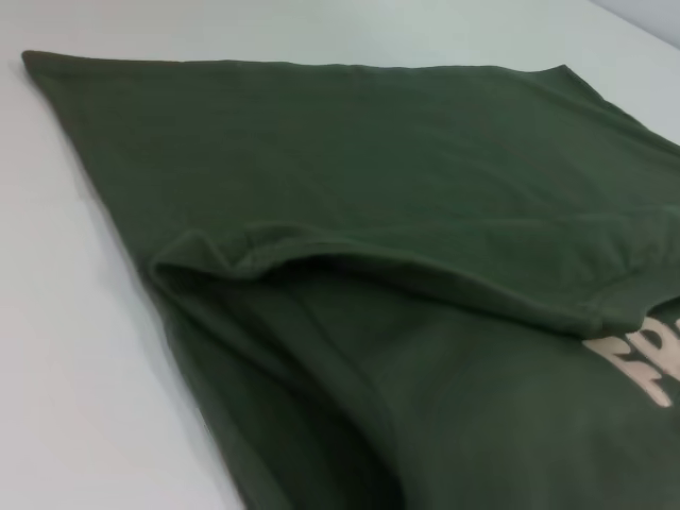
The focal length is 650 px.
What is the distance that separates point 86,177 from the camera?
0.33 m

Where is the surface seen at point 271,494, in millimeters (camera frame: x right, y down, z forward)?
(-20, 78, 215)

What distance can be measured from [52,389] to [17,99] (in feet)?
0.71

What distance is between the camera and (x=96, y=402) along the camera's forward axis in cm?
22.6

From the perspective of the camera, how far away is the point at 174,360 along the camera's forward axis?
249 mm

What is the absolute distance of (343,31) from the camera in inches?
23.80

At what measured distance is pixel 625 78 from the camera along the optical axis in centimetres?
70.1

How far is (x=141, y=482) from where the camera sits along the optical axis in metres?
0.21

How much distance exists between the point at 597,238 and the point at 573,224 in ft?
0.05

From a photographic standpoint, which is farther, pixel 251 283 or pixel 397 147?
pixel 397 147

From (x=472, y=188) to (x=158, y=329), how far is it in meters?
0.23

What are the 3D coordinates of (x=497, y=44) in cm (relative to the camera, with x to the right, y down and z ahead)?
(17.5, -22.7, 69.0)

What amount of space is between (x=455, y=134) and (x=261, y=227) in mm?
212

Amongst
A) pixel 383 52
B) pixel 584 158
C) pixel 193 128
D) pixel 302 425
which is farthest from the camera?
pixel 383 52

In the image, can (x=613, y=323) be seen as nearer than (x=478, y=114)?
Yes

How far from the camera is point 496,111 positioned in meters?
0.53

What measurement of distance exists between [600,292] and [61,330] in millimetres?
273

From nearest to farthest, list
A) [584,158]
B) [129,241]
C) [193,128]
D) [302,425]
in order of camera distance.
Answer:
[302,425] < [129,241] < [193,128] < [584,158]

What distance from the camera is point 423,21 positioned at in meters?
0.69

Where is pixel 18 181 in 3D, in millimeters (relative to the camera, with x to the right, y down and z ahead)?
(-150, -37, 313)

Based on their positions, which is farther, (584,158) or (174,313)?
(584,158)

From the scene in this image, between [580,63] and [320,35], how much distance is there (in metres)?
0.30

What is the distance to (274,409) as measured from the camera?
0.24 meters
